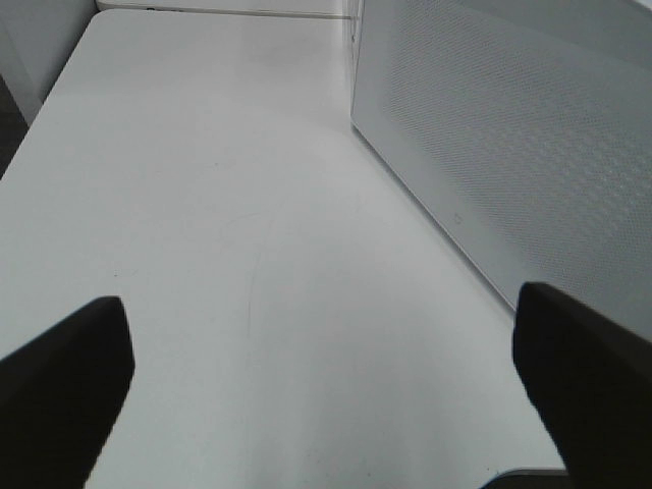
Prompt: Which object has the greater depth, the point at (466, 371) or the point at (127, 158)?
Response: point at (127, 158)

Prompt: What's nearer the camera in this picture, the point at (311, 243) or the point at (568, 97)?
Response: point at (568, 97)

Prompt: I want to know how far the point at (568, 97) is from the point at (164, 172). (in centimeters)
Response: 36.4

